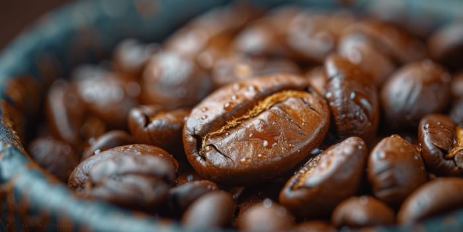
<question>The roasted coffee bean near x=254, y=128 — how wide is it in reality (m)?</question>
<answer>0.008m.</answer>
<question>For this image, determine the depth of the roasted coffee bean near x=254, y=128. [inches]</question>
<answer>2.2in.</answer>
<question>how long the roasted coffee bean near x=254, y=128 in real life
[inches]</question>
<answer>0.5in.</answer>
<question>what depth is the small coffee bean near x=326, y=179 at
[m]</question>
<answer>0.051m.</answer>
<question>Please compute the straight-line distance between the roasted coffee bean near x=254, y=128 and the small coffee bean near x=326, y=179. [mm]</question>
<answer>8mm.</answer>
